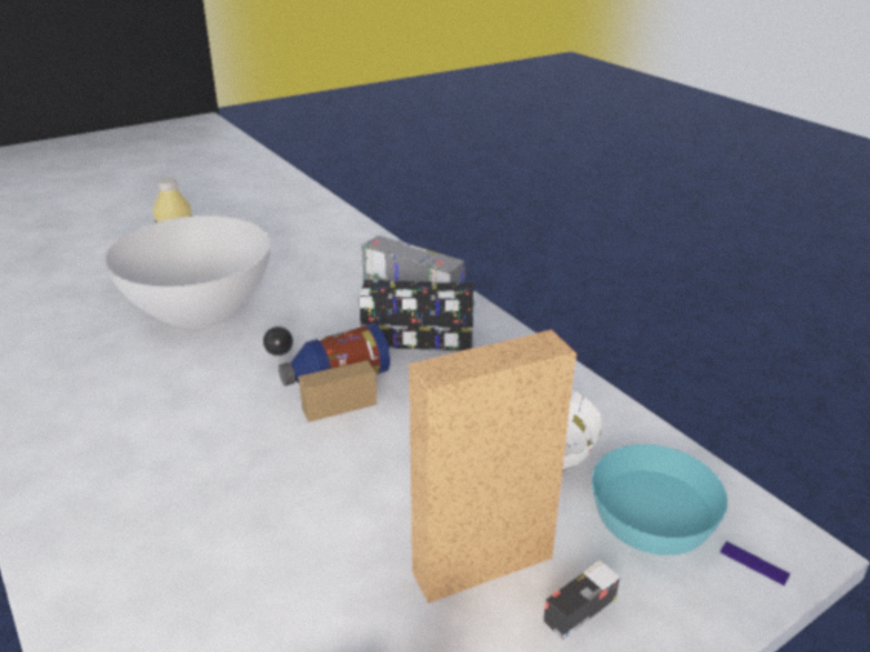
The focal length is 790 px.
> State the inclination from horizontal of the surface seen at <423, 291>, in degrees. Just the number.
1
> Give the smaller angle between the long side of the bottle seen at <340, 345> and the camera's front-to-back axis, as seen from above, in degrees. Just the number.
62
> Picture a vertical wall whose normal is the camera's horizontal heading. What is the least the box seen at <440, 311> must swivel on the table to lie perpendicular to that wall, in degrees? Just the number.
87
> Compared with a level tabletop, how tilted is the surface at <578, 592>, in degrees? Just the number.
0
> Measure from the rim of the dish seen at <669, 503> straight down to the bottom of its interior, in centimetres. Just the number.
3.2
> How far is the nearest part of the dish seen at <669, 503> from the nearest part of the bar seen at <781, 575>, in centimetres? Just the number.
1.5
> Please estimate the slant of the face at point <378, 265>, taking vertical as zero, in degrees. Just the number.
0
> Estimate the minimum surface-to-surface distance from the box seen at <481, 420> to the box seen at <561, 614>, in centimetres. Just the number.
4.9
